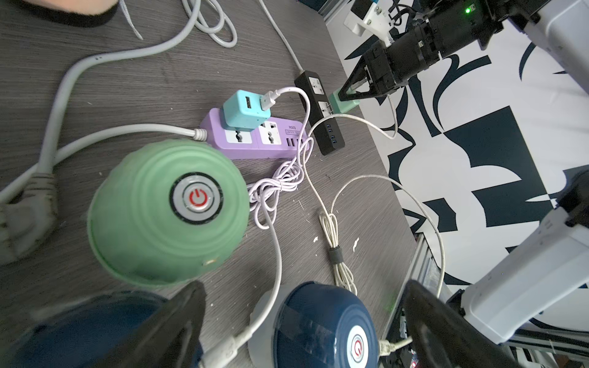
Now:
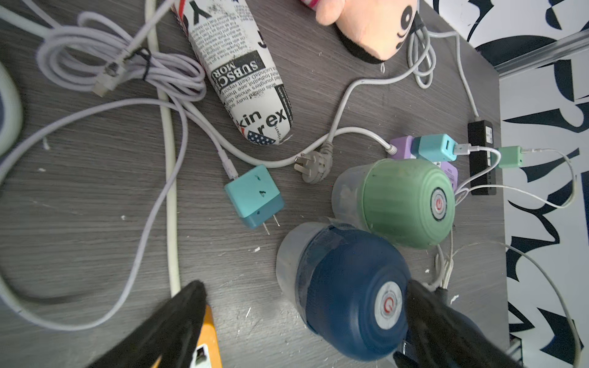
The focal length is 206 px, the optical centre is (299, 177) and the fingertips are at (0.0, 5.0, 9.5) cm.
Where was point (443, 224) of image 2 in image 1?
[218, 223]
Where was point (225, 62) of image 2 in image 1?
out of view
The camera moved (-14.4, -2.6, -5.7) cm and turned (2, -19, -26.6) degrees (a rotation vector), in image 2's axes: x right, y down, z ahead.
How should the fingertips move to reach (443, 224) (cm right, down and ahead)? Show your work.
Match in image 1: (218, 223)
Lens distortion: small
With the camera's turn undone = (218, 223) rotated by (-2, 19, 26.6) degrees = (275, 203)
Shift in x = 275 - 443 = -168 px
Pixels from centre = 275 - 299 = -24 px
Depth = (focal length × move right - pixels from centre × move ahead) / shift = (206 × (-14.4) - (-24) × (-5.7)) / (-168) = (-2966.4 - 136.8) / (-168) = -3103.2 / (-168) = 18.5 cm
Right of the camera ≈ 12.8 cm
Down from the camera ≈ 4.0 cm
Offset = (right, down, depth) - fingertips = (12.8, 4.0, 18.5) - (0.0, 5.0, 9.5) = (12.8, -1.0, 9.0) cm
Between the fingers? no
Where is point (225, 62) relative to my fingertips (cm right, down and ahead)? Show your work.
Match in image 1: out of view, so can't triangulate
Estimated depth ≈ 16.8 cm
Right of the camera ≈ -6.1 cm
Down from the camera ≈ -8.7 cm
Offset = (right, down, depth) - fingertips = (-6.1, -8.7, 16.8) - (0.0, 5.0, 9.5) = (-6.1, -13.7, 7.3) cm
Between the fingers? no
